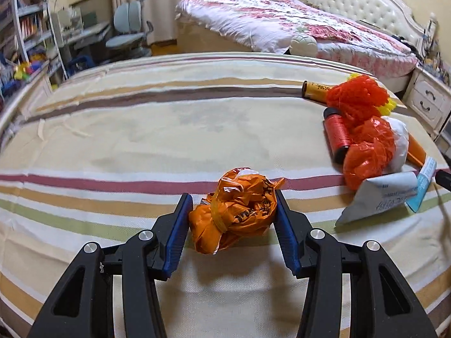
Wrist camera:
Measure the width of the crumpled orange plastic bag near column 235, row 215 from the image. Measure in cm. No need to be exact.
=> 4 cm
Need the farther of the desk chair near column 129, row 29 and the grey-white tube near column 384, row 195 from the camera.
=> the desk chair
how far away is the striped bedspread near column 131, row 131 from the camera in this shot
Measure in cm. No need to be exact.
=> 19 cm
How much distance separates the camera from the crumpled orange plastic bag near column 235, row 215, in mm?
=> 95 mm
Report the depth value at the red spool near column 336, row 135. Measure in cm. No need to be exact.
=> 17 cm
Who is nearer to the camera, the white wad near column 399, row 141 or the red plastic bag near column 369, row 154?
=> the red plastic bag
